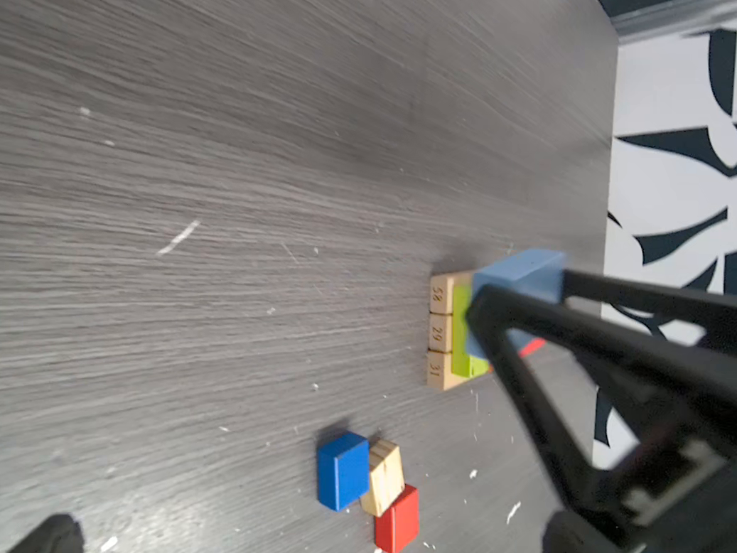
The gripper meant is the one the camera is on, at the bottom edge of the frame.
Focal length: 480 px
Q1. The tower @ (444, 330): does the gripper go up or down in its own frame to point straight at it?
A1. down

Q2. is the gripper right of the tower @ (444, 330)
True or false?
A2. false

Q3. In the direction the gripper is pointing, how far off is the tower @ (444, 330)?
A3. roughly 22.2 cm

